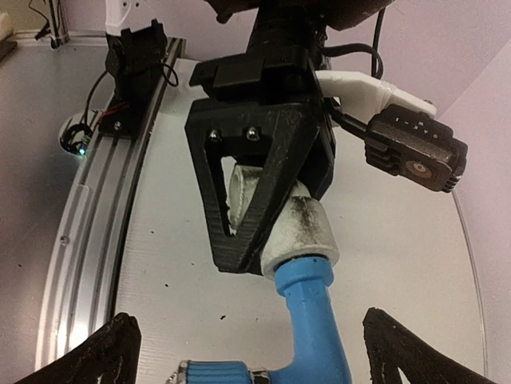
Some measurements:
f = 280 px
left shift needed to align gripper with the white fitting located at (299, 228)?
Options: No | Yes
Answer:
No
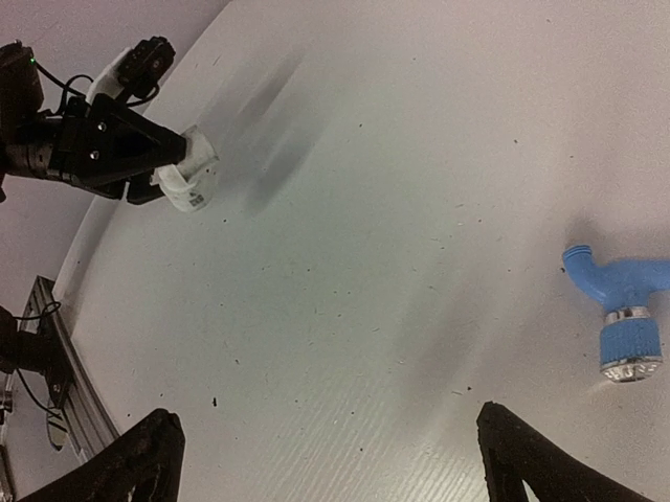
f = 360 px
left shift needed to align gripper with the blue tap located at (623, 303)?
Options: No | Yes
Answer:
No
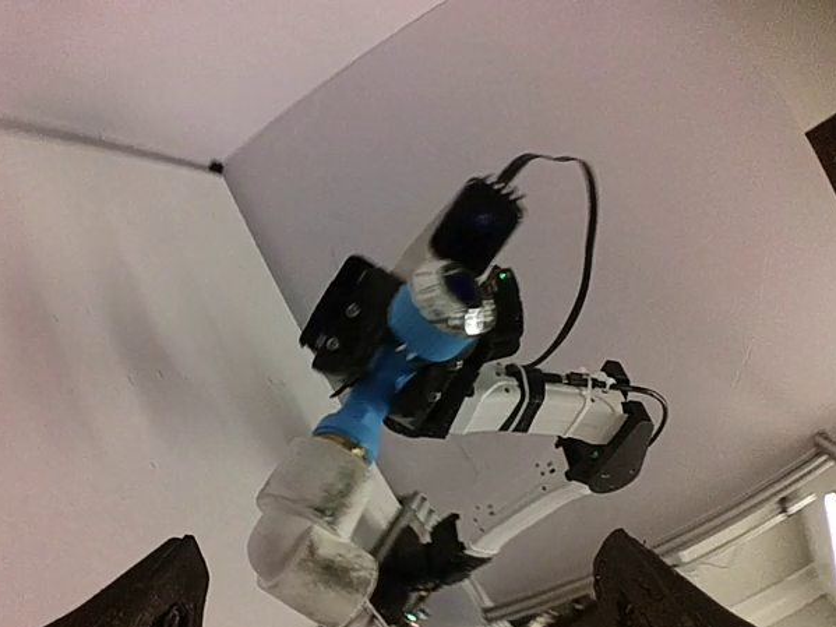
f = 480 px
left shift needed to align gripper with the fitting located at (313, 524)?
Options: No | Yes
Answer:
Yes
